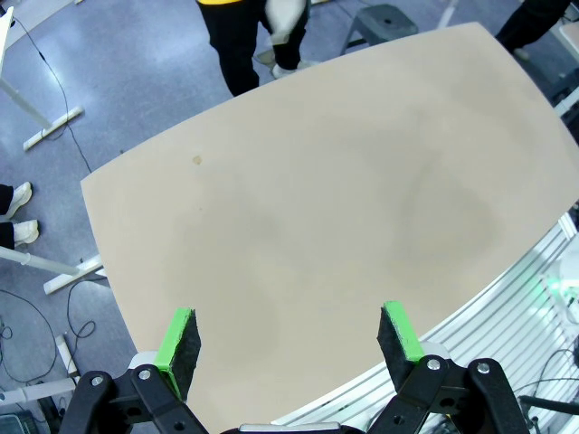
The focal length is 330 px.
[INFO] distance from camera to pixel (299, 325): 54 cm
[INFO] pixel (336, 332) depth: 54 cm
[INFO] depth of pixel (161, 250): 57 cm
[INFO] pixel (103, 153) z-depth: 161 cm
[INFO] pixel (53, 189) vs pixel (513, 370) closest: Pixel (513, 370)
